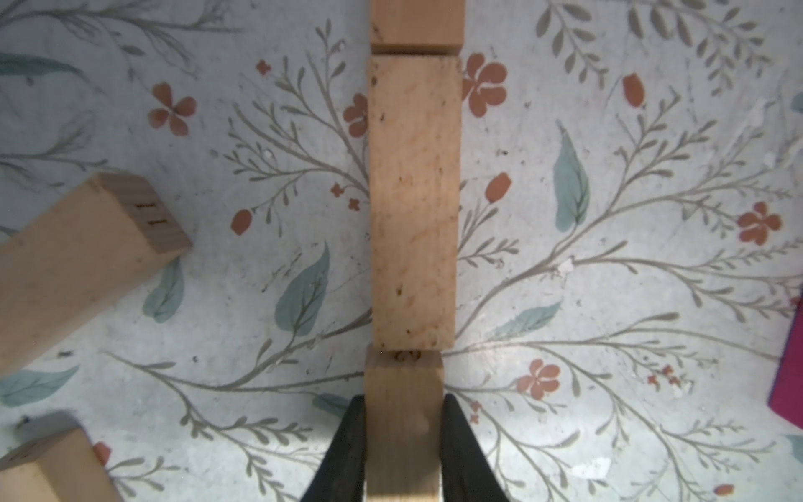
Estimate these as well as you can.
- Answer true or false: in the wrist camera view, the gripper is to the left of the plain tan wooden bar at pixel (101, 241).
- false
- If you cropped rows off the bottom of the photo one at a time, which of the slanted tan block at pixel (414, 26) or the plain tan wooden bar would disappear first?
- the plain tan wooden bar
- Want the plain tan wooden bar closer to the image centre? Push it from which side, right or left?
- left
